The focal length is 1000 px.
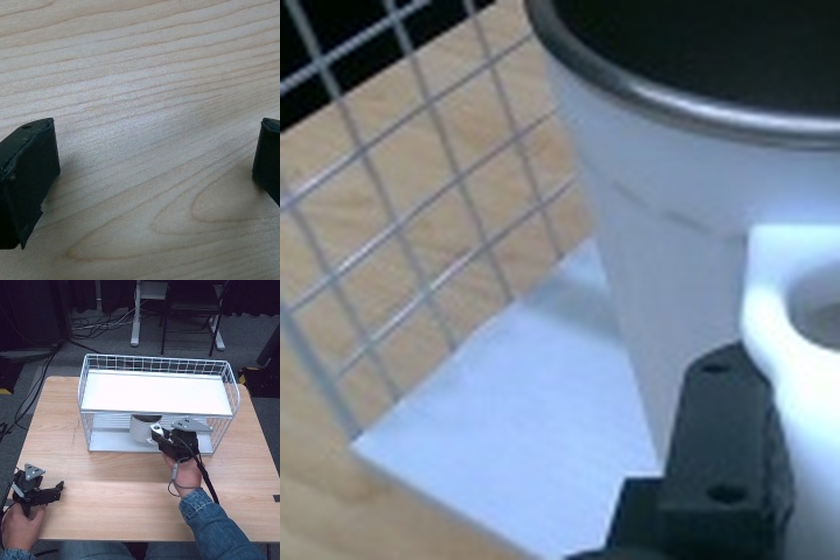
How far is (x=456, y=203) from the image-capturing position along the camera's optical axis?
42.6 cm

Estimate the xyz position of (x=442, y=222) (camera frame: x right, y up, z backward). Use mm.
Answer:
(-44, 22, -417)

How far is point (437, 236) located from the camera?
41.0cm

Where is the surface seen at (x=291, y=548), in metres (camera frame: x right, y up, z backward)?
(-0.075, -0.078, -0.306)

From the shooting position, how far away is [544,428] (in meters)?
0.292

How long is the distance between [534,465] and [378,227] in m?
0.173

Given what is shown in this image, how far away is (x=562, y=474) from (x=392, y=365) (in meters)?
0.100

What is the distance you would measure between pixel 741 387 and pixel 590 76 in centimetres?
3.2

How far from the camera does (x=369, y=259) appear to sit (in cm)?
41.0

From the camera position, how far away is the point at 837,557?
0.245ft

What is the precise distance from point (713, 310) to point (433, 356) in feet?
0.822

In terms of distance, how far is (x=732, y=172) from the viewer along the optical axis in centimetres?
8.8

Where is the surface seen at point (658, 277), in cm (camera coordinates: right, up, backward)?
(1.1, 0.0, -11.3)

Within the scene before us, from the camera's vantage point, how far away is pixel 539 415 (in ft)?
0.975

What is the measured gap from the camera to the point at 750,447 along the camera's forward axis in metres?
0.074

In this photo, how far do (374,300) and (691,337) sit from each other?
278mm

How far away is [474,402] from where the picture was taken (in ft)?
1.015
